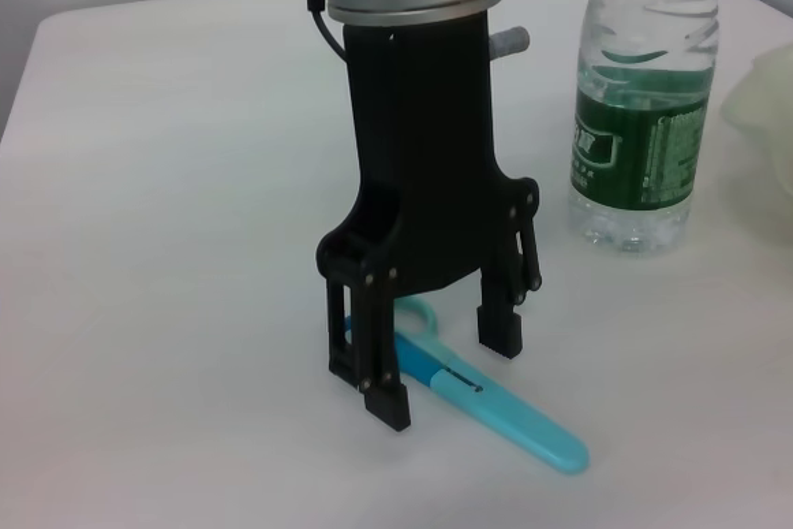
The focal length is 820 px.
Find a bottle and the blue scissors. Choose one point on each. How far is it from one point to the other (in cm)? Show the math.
Bottle: at (650, 33), depth: about 35.5 cm
Blue scissors: at (429, 361), depth: about 34.9 cm
Offset across the image: about 16.8 cm
Depth offset = 35.5 - 34.9 = 0.6 cm
Total distance = sqrt(offset across the image^2 + depth offset^2) = sqrt(16.8^2 + 0.6^2) = 16.8 cm
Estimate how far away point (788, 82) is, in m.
0.465
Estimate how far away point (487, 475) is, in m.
0.308
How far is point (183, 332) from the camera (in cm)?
38.4
